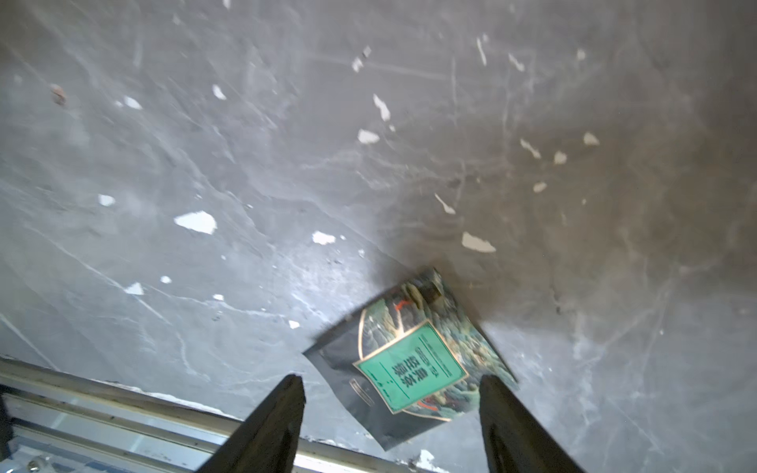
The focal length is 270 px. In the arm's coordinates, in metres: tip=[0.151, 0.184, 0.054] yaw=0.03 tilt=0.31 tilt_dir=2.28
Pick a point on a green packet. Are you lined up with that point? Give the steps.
Green packet: pixel (403, 360)
Going straight down, the gripper lands at: (405, 321)
Error right in the picture ≈ -0.001 m
Error up in the picture ≈ -0.022 m
Picture right, in the arm's axes = (cos(yaw), sin(yaw)) = (cos(0.03), sin(0.03)) = (1.000, 0.030)
Picture up, in the arm's axes = (-sin(yaw), cos(yaw)) = (-0.030, 1.000)
Move = error right × picture right + error up × picture up = -0.001 × (1.000, 0.030) + (-0.022) × (-0.030, 1.000) = (0.000, -0.022) m
New position = tip + move = (0.151, 0.184) + (0.000, -0.022) = (0.151, 0.162) m
Length of the move = √(0.000² + (-0.022)²) = 0.022 m
Lined up (within 0.02 m)? 0.022 ≥ 0.02, so no
